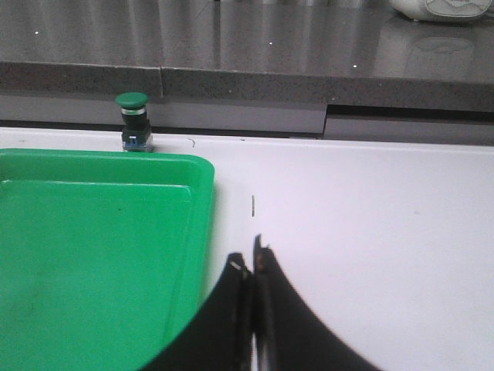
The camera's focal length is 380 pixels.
Q1. Sideways move to line up with the green tray at column 100, row 255, please. Answer in mm. Reply in plain English.
A1. About 129 mm to the left.

Q2. How far is it, along the gripper's heading, from the fingertips to the green tray at column 100, row 255 (mm)? Reply in plain English.
A2. That'd be 187 mm.

